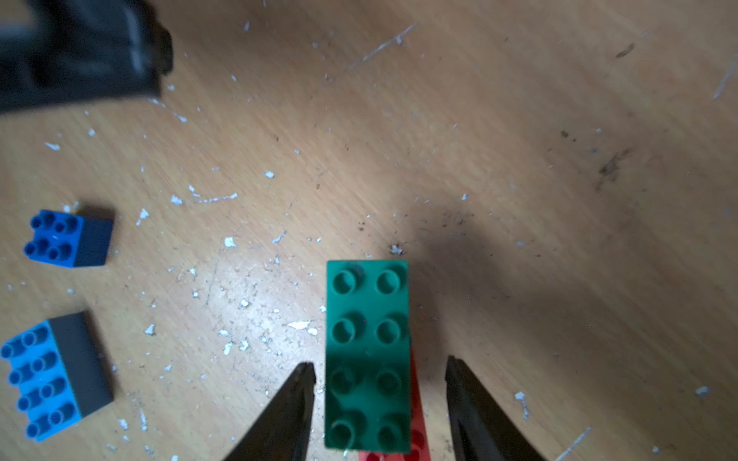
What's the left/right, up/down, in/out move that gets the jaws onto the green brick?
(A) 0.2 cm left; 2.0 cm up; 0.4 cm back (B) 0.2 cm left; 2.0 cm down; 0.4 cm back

A

